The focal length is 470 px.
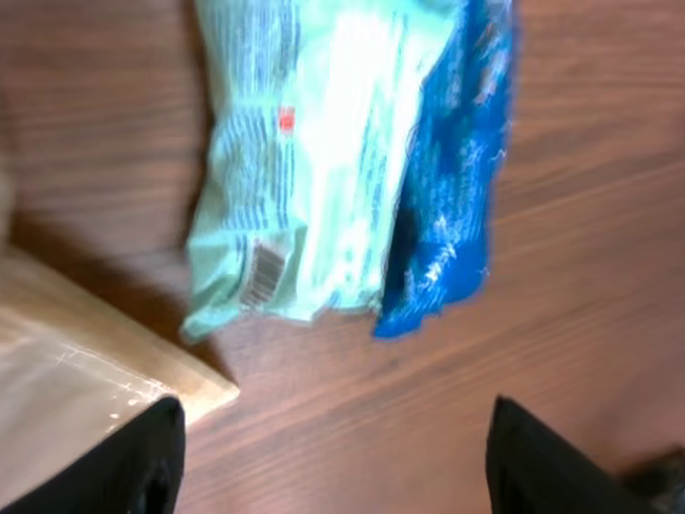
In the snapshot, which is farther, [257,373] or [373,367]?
[373,367]

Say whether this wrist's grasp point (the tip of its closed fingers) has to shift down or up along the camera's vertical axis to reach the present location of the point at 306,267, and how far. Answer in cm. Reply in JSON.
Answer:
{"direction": "up", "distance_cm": 3.1}

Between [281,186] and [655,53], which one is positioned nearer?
[281,186]

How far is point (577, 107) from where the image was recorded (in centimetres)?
20.3

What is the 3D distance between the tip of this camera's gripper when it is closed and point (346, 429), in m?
0.156

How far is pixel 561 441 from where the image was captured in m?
0.074

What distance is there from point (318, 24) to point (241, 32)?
0.062 ft

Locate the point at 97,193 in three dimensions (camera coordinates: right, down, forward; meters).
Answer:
(-0.080, -0.021, 0.149)

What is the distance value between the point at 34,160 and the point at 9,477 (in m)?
0.097

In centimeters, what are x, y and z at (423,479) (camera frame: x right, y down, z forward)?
(5.0, 13.7, 28.5)

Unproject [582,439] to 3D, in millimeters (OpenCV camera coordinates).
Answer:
(173, 131, 334)

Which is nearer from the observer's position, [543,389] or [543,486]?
[543,486]

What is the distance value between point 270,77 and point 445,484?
10.87 inches

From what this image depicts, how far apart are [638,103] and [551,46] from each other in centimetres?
6.1

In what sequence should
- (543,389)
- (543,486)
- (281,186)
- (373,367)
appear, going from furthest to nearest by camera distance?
(543,389)
(373,367)
(281,186)
(543,486)

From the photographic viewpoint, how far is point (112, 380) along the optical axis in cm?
14.6

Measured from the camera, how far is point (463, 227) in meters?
0.156

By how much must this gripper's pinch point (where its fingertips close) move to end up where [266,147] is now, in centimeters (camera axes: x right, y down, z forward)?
(-1.8, -6.4, 3.0)

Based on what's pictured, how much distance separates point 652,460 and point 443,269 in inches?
14.37

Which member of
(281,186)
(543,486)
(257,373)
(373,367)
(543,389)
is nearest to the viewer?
(543,486)

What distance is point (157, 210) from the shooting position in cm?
15.9

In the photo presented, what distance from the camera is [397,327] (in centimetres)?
17.6

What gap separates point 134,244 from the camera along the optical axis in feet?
0.527

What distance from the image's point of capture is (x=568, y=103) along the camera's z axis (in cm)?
20.0

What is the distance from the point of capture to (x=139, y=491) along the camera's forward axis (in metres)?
0.073

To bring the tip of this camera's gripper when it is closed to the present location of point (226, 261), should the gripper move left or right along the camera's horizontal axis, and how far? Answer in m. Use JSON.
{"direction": "left", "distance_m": 0.034}

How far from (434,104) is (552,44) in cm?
8.1
